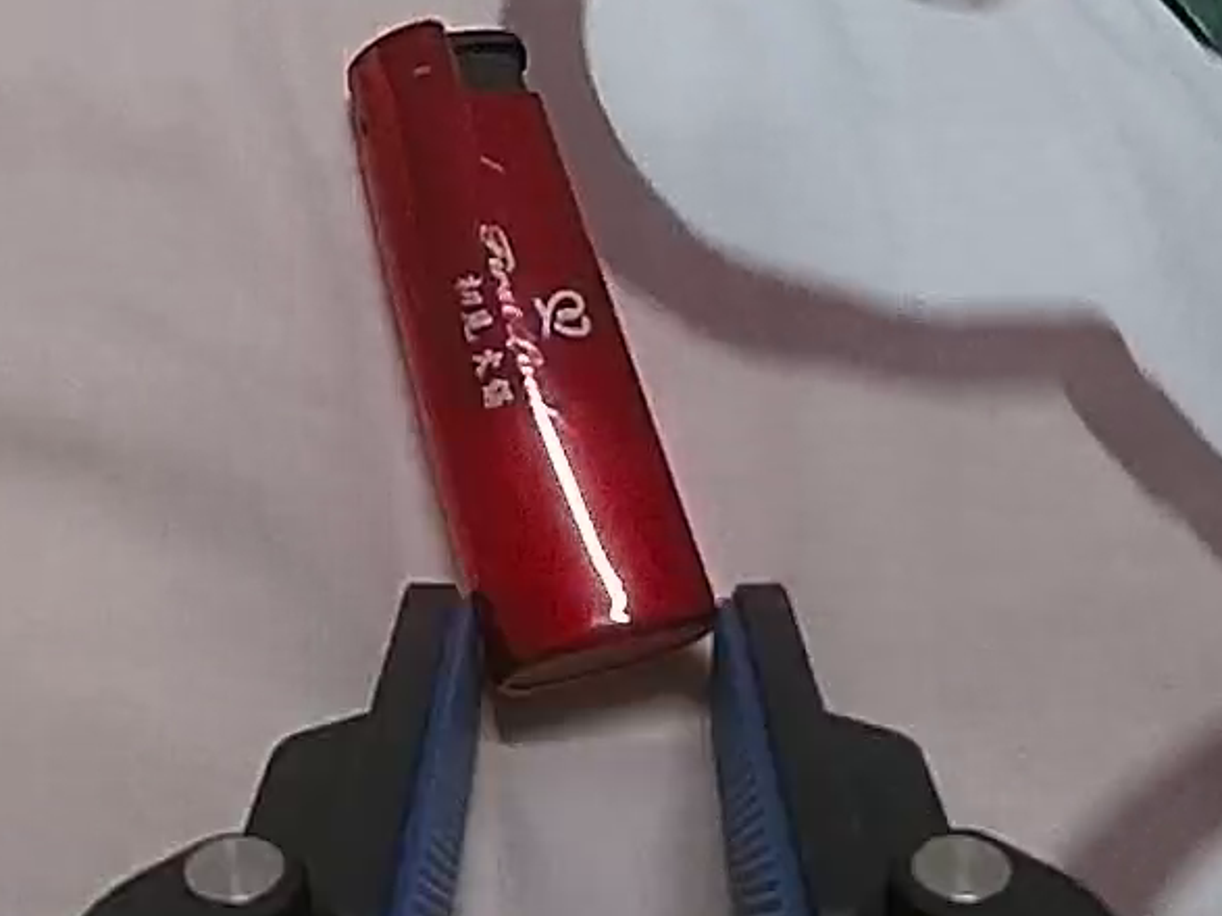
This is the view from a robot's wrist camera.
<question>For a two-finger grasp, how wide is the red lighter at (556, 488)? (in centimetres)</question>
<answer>2.1 cm</answer>
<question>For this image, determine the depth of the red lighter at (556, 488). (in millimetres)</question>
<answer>116 mm</answer>
